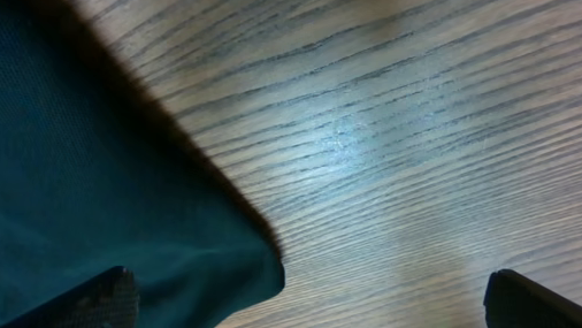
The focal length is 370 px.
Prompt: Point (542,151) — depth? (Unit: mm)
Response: 148

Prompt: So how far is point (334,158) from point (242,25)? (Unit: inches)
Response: 2.5

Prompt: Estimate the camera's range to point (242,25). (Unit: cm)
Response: 12.1

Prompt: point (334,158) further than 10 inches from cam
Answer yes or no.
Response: No.

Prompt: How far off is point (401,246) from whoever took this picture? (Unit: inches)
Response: 7.6

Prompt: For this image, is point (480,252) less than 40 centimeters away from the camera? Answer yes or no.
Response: Yes.

